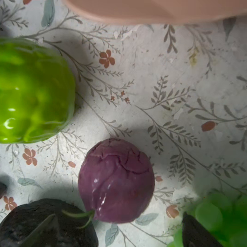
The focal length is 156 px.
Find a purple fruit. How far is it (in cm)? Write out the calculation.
Location: (115, 179)
Edge pixels: (79, 173), (154, 190)
Span in the image = √((154 - 79)² + (190 - 173)²) = 77 px
Physical span ≈ 5.4 cm
Distance from the camera = focal length · physical span / span in the image = 156 · 5.4 / 77 = 10.9 cm
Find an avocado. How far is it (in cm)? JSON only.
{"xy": [75, 239], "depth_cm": 12.8}
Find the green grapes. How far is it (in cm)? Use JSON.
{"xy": [244, 228], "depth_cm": 10.2}
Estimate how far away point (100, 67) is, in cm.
13.9
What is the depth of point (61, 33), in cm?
14.1
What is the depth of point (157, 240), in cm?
15.4
